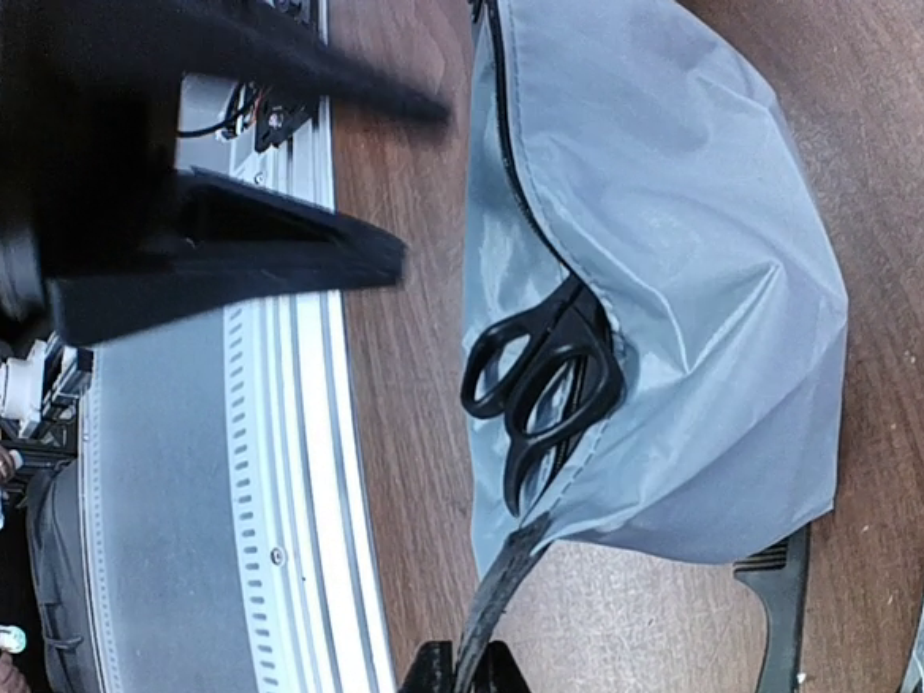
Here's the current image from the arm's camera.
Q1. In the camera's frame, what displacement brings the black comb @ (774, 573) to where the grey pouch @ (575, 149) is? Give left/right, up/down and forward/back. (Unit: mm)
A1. 77 to the left, 120 up, 29 back

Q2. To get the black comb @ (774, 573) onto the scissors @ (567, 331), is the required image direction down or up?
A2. up

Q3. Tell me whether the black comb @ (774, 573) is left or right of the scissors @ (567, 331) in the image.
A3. right

